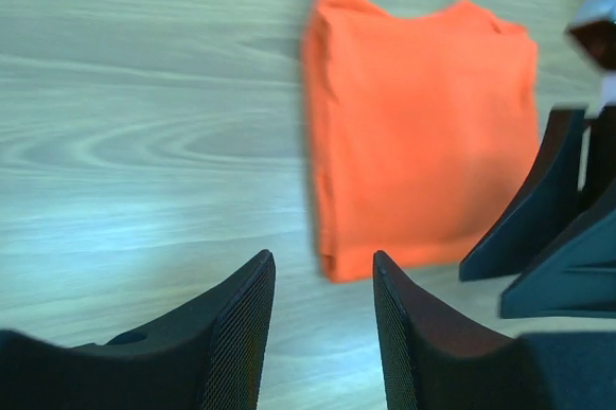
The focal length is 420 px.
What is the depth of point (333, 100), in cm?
29.9
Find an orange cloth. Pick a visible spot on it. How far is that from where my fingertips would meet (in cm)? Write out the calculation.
Where the fingertips would meet: at (321, 260), depth ≈ 14.9 cm
Orange cloth: at (424, 135), depth ≈ 34.2 cm
Ahead = object depth - fingertip depth = 34.2 - 14.9 = 19.3 cm
Right of the fingertips ≈ 7.7 cm
Down from the fingertips ≈ -7.9 cm
Total distance = √(ahead² + right² + down²) = √(19.3² + 7.7² + (-7.9)²) = 22.2 cm
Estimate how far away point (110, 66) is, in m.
0.267
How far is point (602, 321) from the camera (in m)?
0.415
